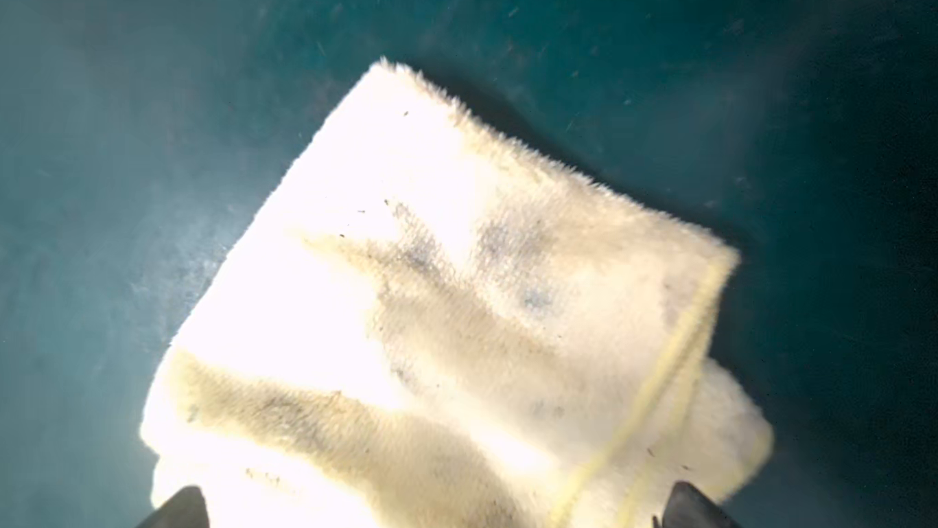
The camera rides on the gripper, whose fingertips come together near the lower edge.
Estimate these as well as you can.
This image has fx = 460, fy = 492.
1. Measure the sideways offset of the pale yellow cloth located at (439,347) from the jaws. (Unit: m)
0.004 m to the right
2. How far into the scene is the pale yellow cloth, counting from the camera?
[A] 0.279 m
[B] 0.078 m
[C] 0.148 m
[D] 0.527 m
[C]
